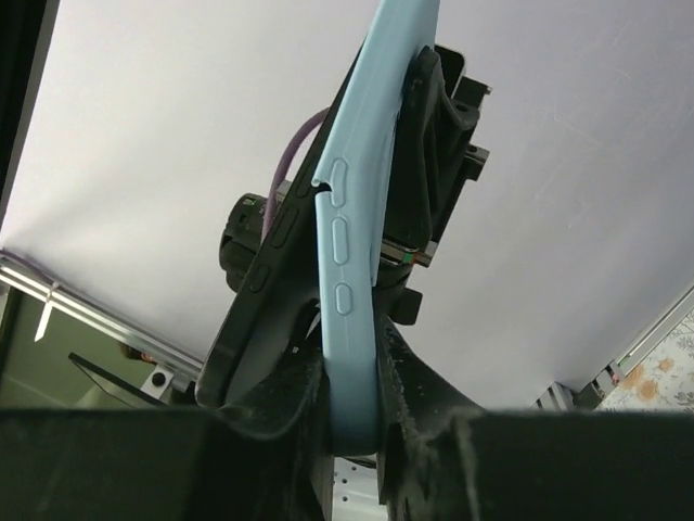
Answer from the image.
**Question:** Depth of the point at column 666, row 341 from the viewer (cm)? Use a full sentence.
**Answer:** The depth of the point at column 666, row 341 is 57.6 cm.

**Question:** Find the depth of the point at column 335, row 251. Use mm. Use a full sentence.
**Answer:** The distance between the lens and the point at column 335, row 251 is 111 mm.

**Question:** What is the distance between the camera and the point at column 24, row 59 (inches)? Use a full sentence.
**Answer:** The camera is separated from the point at column 24, row 59 by 83.4 in.

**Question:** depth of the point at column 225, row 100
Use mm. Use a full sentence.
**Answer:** The range from the camera to the point at column 225, row 100 is 659 mm.

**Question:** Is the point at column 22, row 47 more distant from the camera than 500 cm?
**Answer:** no

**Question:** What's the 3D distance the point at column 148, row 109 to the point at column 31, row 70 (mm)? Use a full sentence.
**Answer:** Measured in 3D, the distance from the point at column 148, row 109 to the point at column 31, row 70 is 1994 mm.

